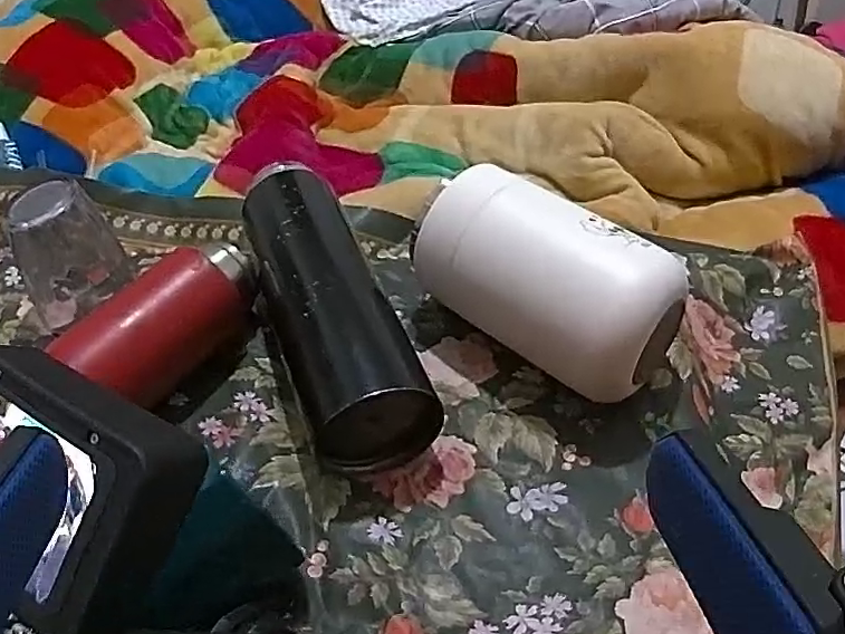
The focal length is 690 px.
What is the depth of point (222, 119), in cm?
87.0
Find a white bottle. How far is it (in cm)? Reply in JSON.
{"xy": [562, 284], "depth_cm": 31.3}
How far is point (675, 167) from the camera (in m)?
0.634
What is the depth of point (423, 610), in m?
0.264
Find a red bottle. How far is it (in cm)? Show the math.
Pixel: (183, 308)
Opposite edges: (131, 283), (194, 368)
Apparent size = √((194 − 131)² + (368 − 283)²) = 106 px
Actual size ≈ 5.6 cm
Depth = focal length × actual size / apparent size = 690 × 5.6 / 106 = 36.5 cm
